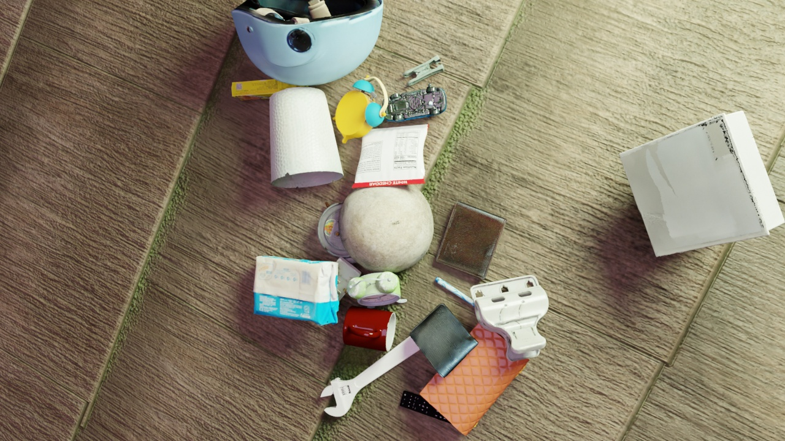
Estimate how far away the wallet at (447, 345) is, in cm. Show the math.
Edge pixels: (424, 318), (461, 361)
Physical size ~ 10.0 cm
Apparent size = sqrt((461 - 424)**2 + (361 - 318)**2) = 57 px
Focal length ~ 560 px
Distance from the camera = focal length * physical size / apparent size = 560 * 10.0 / 57 = 98.2 cm
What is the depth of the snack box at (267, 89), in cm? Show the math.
Edge pixels: (231, 91), (295, 86)
Physical size ~ 12.7 cm
Apparent size = sqrt((295 - 231)**2 + (91 - 86)**2) = 64 px
Distance from the camera = focal length * physical size / apparent size = 560 * 12.7 / 64 = 111.1 cm
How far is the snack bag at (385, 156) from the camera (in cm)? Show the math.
Edge pixels: (356, 171), (425, 171)
Physical size ~ 12.6 cm
Apparent size = 425 - 356 = 69 px
Distance from the camera = focal length * physical size / apparent size = 560 * 12.6 / 69 = 102.3 cm
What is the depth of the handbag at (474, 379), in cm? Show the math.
Edge pixels: (504, 338), (440, 413)
Physical size ~ 17.6 cm
Apparent size = sqrt((504 - 440)**2 + (413 - 338)**2) = 99 px
Distance from the camera = focal length * physical size / apparent size = 560 * 17.6 / 99 = 99.6 cm
